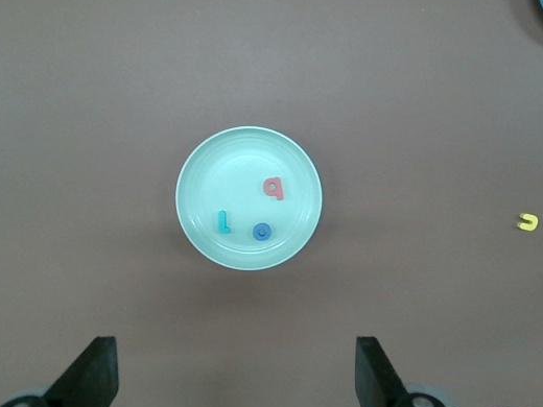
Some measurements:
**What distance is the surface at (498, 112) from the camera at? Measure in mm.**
approx. 568 mm

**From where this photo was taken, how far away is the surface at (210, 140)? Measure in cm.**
approx. 53.4 cm

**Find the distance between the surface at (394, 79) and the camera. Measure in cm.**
approx. 55.4 cm

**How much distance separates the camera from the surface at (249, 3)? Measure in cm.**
approx. 52.9 cm

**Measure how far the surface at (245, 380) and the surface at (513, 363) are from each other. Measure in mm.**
approx. 413 mm

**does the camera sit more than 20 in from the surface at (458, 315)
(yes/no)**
yes

